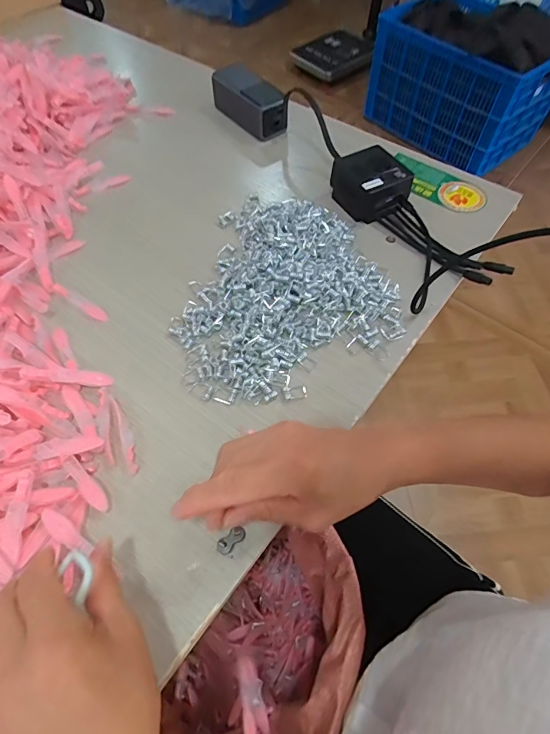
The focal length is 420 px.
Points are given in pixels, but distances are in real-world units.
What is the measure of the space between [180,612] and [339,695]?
0.232 m

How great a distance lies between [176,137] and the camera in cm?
60.3

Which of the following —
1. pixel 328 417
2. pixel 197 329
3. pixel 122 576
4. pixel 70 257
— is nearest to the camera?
pixel 122 576

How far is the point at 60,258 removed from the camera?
19.30 inches

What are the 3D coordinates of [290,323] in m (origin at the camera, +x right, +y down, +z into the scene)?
(0.016, -0.045, 0.435)

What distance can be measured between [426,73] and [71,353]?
1.571 metres

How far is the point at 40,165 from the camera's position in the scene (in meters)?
0.550

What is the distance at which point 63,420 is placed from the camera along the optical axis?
380 millimetres

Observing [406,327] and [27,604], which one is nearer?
[27,604]

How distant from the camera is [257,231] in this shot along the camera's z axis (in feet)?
1.640

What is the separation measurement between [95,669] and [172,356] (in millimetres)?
265

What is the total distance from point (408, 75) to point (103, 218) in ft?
4.728

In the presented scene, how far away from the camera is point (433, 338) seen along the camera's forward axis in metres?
1.322

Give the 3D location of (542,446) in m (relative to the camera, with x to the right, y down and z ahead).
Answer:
(0.206, 0.061, 0.326)

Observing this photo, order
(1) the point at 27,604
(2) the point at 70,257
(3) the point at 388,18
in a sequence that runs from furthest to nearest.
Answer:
1. (3) the point at 388,18
2. (2) the point at 70,257
3. (1) the point at 27,604

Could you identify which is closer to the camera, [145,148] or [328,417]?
[328,417]

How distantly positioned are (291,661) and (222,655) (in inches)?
3.80

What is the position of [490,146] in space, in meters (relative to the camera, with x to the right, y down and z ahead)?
(0.905, -0.922, 1.769)

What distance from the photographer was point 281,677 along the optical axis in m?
0.581

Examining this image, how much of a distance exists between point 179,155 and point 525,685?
2.111 ft

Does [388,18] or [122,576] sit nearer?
[122,576]

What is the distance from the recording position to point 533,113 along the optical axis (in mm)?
1550

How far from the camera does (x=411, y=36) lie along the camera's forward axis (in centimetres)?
133.5
